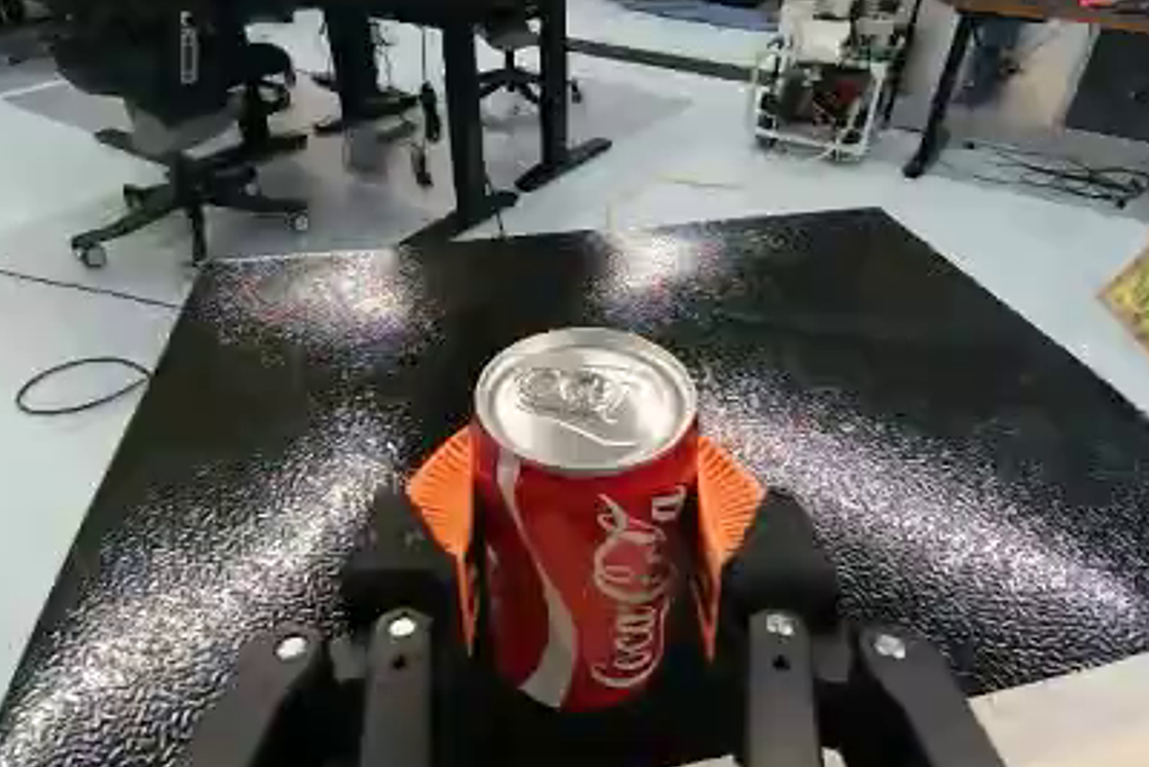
Q1. How long would the cylindrical metal can be if I held it up to a ruler? Measure in millimeters. Just the number.
A1. 104

Q2. I'm curious how wide the cylindrical metal can is. Measure in millimeters. Just the number.
A2. 48

